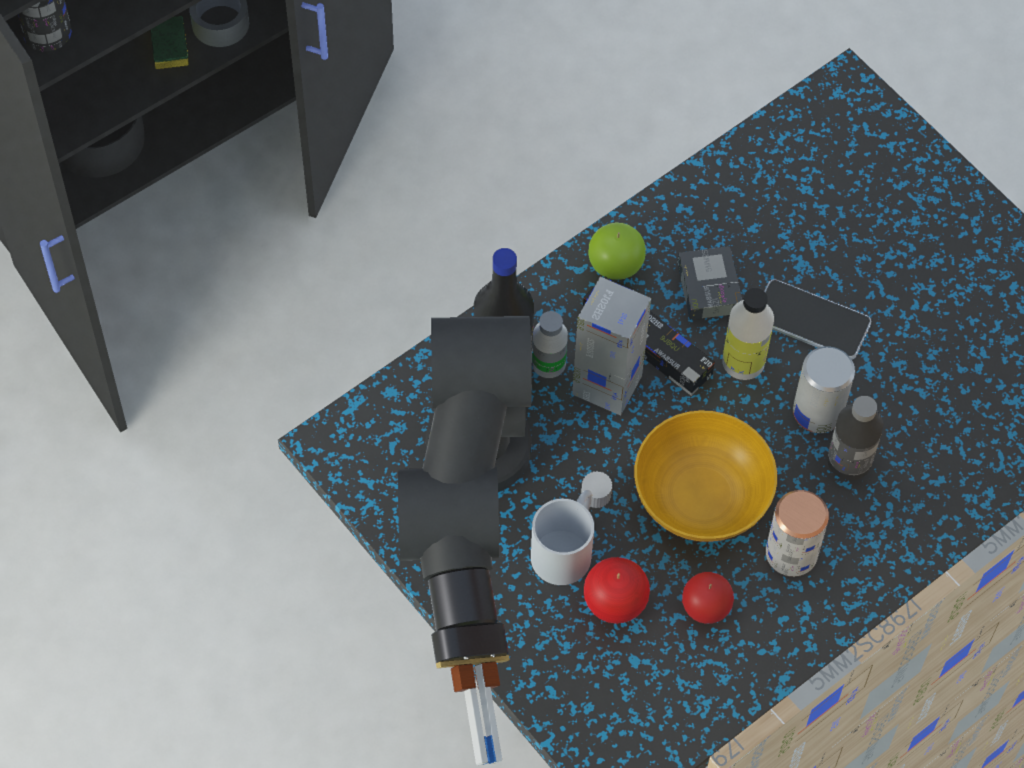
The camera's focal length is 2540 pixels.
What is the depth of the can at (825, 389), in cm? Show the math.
Real span ~ 6.4 cm
Edge pixels: (799, 383), (848, 396)
Span in pixels = sqrt((848 - 799)**2 + (396 - 383)**2) = 51 px
Depth = focal length * real span / span in pixels = 2540 * 6.4 / 51 = 318.7 cm
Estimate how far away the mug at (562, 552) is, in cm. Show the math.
Real span ~ 10.9 cm
Edge pixels: (562, 499), (562, 584)
Span in pixels = 584 - 499 = 85 px
Depth = focal length * real span / span in pixels = 2540 * 10.9 / 85 = 325.7 cm
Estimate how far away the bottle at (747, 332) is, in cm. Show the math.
Real span ~ 5.5 cm
Edge pixels: (727, 329), (769, 337)
Span in pixels = sqrt((769 - 727)**2 + (337 - 329)**2) = 43 px
Depth = focal length * real span / span in pixels = 2540 * 5.5 / 43 = 324.9 cm
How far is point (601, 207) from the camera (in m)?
4.48
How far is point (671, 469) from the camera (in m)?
3.28
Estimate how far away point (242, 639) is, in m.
4.08
